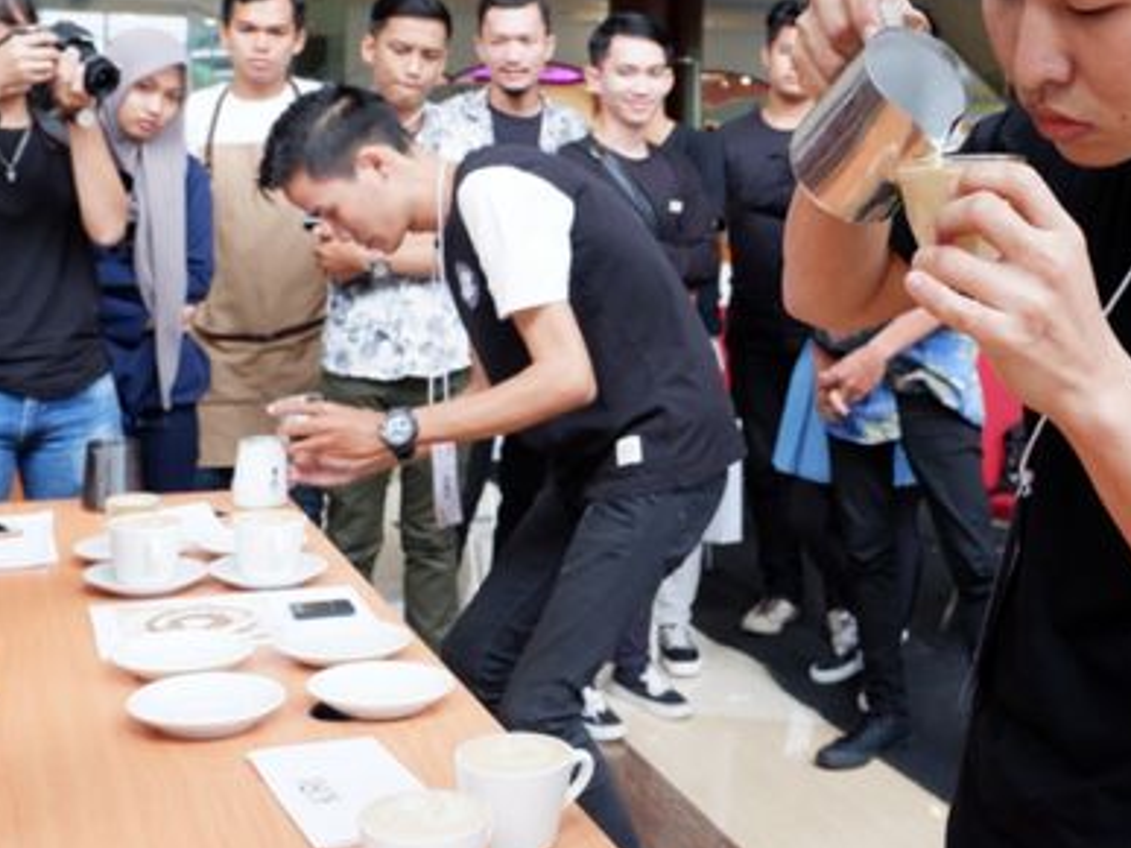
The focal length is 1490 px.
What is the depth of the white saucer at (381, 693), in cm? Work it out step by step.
Opposite edges: (308, 693), (458, 685)
Actual size ≈ 15.4 cm
Size in the image = √((458 − 308)² + (693 − 685)²) = 150 px
Distance from the camera = focal length × actual size ÷ size in the image = 1490 × 15.4 ÷ 150 = 153.0 cm
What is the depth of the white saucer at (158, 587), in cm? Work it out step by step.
Opposite edges: (83, 581), (208, 576)
Actual size ≈ 16.3 cm
Size in the image = √((208 − 83)² + (581 − 576)²) = 125 px
Distance from the camera = focal length × actual size ÷ size in the image = 1490 × 16.3 ÷ 125 = 194.3 cm
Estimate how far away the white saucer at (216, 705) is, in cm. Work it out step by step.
Opposite edges: (126, 710), (286, 700)
Actual size ≈ 16.0 cm
Size in the image = √((286 − 126)² + (710 − 700)²) = 160 px
Distance from the camera = focal length × actual size ÷ size in the image = 1490 × 16.0 ÷ 160 = 149.0 cm
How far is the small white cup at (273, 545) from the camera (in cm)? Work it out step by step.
Opposite edges: (267, 507), (267, 588)
Actual size ≈ 10.6 cm
Size in the image = 588 − 507 = 81 px
Distance from the camera = focal length × actual size ÷ size in the image = 1490 × 10.6 ÷ 81 = 195.0 cm
